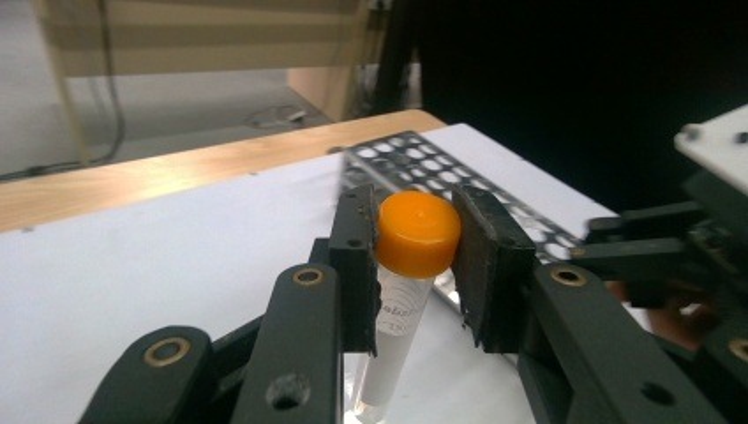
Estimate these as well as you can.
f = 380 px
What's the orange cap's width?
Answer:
It's about 2.0 centimetres across.
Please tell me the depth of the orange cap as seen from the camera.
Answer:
Its depth is about 10.0 centimetres.
